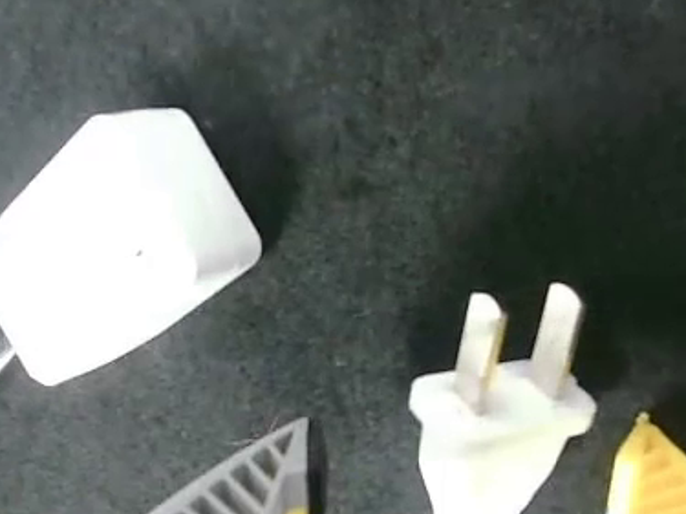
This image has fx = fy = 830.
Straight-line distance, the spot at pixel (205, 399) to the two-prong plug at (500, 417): 6.2 centimetres.
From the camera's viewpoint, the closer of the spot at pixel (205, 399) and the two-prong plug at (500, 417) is the two-prong plug at (500, 417).
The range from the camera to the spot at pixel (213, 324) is 15.5 centimetres.
